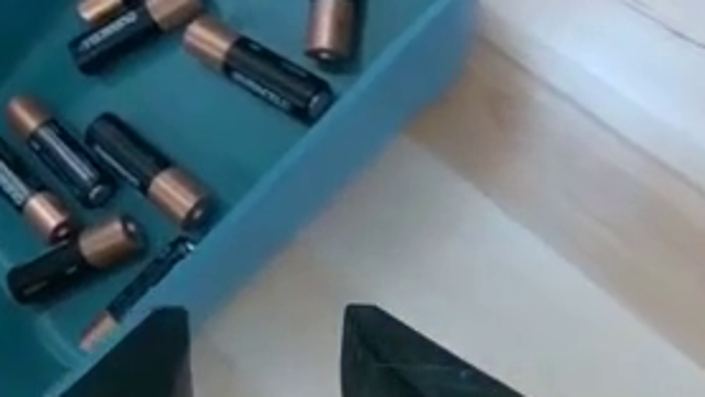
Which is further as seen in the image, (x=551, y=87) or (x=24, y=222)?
(x=24, y=222)

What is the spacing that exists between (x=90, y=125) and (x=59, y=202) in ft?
0.092

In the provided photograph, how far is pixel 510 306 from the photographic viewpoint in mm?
240

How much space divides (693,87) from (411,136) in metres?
0.073

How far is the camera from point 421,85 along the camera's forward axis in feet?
0.736

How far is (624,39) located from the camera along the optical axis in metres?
0.245

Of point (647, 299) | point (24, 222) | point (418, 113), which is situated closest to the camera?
point (647, 299)

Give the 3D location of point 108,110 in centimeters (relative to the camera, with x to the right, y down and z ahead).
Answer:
(-8.3, -3.0, 27.5)

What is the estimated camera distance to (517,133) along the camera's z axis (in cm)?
24.7

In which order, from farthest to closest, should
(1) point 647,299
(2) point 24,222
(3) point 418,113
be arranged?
(2) point 24,222 > (3) point 418,113 > (1) point 647,299

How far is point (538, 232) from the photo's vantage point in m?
0.242

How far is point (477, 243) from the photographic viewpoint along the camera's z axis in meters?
0.245

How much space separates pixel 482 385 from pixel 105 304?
7.96 inches

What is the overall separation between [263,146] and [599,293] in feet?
0.339

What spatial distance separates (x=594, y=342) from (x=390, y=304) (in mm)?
54

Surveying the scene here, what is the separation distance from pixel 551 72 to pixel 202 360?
133 millimetres

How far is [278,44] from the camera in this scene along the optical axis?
26.4cm

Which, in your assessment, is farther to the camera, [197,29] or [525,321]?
[197,29]

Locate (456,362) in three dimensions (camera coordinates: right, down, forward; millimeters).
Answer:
(10, 17, 91)

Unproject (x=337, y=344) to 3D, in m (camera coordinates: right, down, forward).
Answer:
(-0.005, 0.043, 0.250)

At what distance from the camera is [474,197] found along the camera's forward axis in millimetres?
247

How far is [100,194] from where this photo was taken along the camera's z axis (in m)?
0.264

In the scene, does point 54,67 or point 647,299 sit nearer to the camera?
point 647,299
